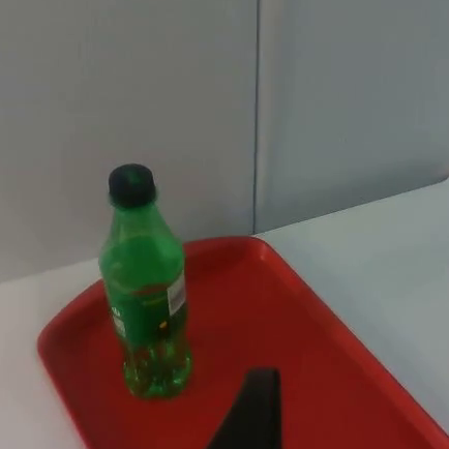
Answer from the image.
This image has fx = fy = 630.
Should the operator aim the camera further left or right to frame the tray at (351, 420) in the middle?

right

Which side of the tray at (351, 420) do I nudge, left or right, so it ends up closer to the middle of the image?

right

